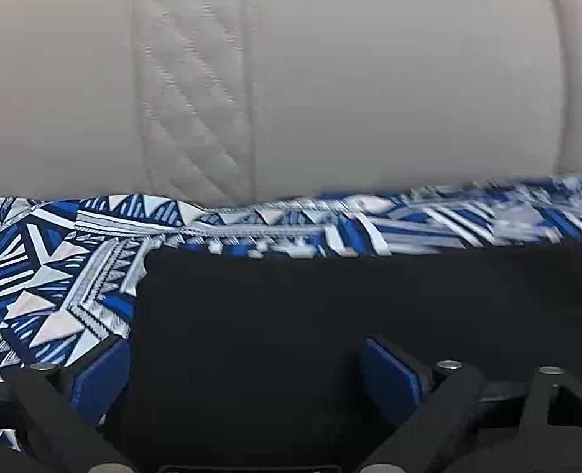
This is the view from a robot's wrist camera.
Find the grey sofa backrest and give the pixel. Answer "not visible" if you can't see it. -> (314,54)
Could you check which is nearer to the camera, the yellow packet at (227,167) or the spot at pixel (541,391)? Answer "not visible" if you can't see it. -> not visible
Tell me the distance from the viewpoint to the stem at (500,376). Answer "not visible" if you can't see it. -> not visible
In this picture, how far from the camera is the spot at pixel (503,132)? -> 36.2 cm
